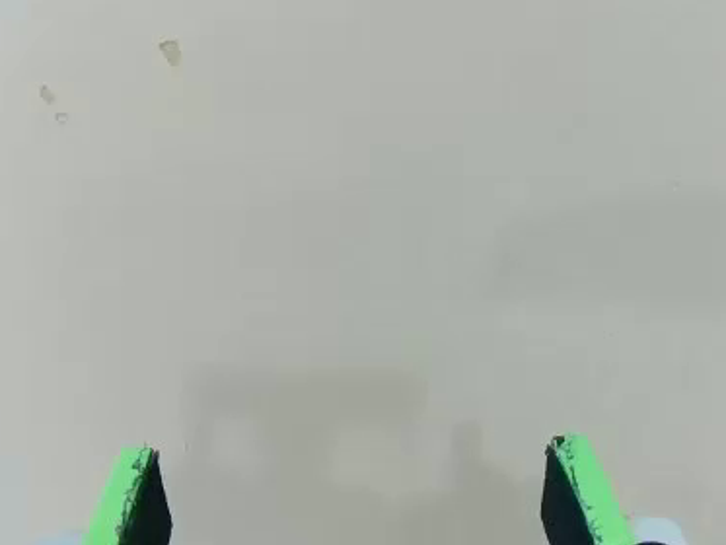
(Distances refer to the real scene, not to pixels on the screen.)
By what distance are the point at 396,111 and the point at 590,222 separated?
0.281ft

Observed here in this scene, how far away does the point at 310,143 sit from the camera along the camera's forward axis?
269 millimetres

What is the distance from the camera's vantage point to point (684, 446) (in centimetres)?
24.1

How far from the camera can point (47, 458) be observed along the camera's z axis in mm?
264

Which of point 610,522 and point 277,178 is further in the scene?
point 277,178

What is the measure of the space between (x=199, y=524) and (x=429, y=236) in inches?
5.53

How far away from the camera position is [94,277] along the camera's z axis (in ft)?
0.892

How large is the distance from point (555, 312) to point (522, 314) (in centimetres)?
1.2

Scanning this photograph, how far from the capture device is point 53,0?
0.956 ft

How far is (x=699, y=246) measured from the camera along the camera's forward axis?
25.0 cm

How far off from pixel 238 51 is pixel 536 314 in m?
0.158

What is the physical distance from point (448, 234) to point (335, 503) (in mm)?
108

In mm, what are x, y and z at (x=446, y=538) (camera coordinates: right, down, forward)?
(31, 98, 246)

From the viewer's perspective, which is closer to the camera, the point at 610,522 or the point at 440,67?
the point at 610,522

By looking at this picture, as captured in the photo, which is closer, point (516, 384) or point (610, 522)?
point (610, 522)

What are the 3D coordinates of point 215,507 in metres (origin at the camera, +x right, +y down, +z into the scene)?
(-0.056, 0.089, 0.255)

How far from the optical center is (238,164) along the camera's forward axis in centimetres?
27.1

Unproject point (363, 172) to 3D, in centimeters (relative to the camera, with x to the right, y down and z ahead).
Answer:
(0.0, -3.8, 26.6)

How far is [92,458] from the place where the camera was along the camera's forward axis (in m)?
0.262

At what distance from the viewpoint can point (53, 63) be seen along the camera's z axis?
28.7 cm

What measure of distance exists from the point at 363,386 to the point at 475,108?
0.114 meters
